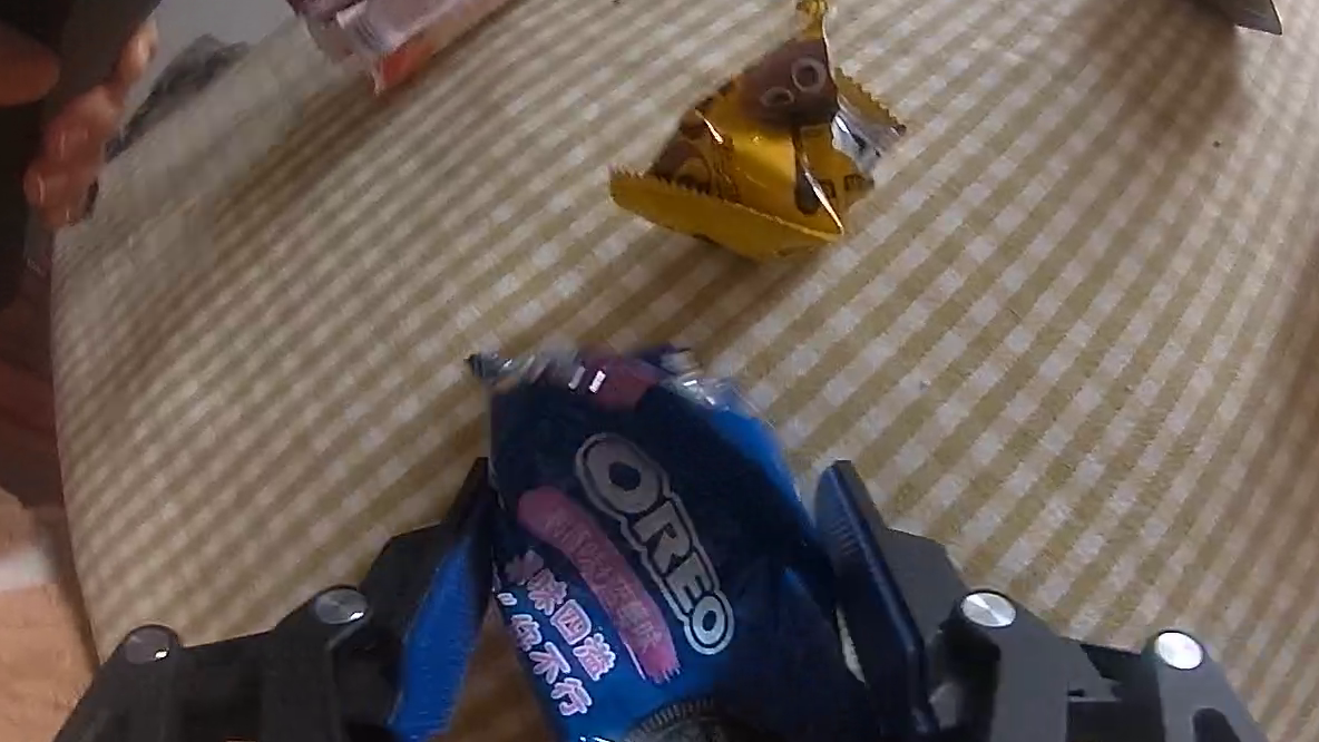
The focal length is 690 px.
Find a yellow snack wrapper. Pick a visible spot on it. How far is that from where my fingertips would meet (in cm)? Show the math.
Where the fingertips would meet: at (666, 498), depth: about 12.9 cm
Yellow snack wrapper: at (768, 162), depth: about 12.9 cm
Forward = object depth - fingertip depth = 12.9 - 12.9 = 0.0 cm
Right of the fingertips: about 2.0 cm
Down from the fingertips: about -6.5 cm
Distance = sqrt(forward^2 + right^2 + down^2) = sqrt(0.0^2 + 2.0^2 + (-6.5)^2) = 6.8 cm
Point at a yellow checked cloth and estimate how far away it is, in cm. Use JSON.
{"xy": [1114, 343], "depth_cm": 12.8}
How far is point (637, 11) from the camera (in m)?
0.203
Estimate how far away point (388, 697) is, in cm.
6.6
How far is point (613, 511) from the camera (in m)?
0.097
